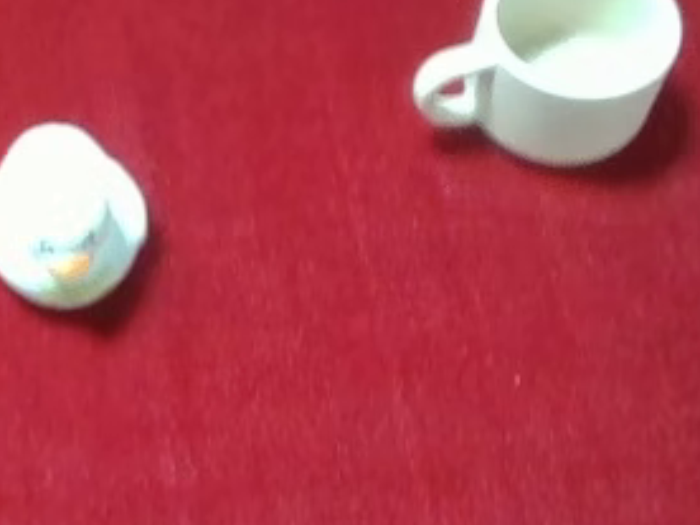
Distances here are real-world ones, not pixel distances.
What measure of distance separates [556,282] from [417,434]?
65mm

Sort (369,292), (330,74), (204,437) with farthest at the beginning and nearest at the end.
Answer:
(330,74), (369,292), (204,437)

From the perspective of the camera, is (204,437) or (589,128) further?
(589,128)

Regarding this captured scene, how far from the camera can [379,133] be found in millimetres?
465

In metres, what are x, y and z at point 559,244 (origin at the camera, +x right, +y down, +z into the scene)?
(0.060, -0.005, 0.453)

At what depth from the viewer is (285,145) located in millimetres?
457

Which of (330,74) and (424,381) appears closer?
(424,381)

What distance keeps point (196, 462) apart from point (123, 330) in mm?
44

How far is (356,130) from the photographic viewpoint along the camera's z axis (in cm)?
46.4

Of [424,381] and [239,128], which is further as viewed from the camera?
[239,128]

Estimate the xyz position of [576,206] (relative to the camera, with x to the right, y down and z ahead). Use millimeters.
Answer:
(66, -16, 460)

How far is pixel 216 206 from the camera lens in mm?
443

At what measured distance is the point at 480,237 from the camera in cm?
45.1

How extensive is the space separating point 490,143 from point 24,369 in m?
0.16

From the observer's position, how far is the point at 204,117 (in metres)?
0.46

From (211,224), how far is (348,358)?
5.6 centimetres

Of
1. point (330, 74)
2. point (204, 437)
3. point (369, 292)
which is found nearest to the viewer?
point (204, 437)

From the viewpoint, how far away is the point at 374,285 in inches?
17.22

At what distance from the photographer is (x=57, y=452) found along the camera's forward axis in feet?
1.30

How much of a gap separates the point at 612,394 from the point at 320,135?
113mm

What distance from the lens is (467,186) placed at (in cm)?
45.9

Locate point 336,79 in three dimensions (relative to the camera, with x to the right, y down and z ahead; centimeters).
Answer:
(-0.4, -5.6, 47.3)

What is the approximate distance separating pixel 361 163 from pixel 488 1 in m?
0.06
